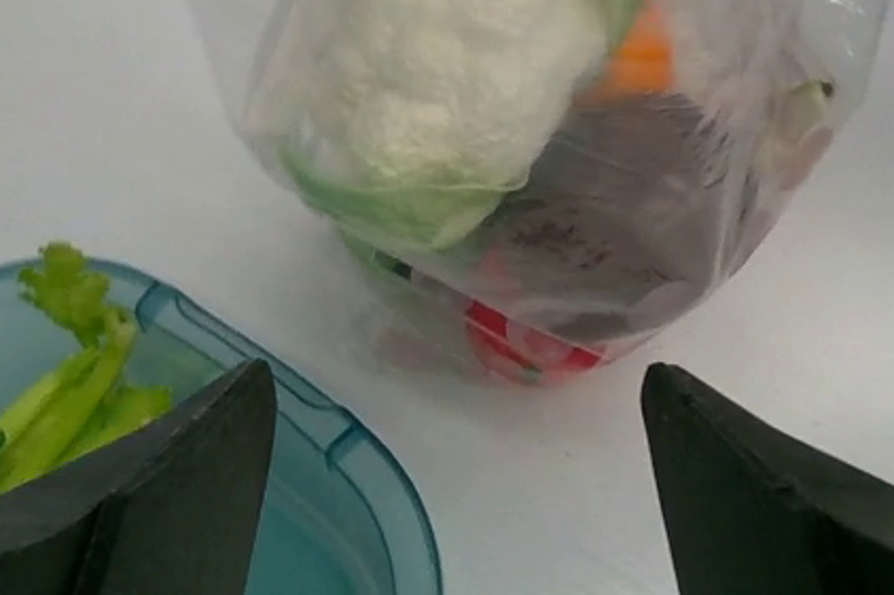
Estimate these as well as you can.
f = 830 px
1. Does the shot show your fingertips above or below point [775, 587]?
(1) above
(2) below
1
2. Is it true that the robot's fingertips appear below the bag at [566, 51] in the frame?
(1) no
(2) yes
2
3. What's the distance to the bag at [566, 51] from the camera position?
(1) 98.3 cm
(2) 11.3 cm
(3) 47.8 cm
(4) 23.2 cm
4
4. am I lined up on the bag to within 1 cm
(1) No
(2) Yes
1
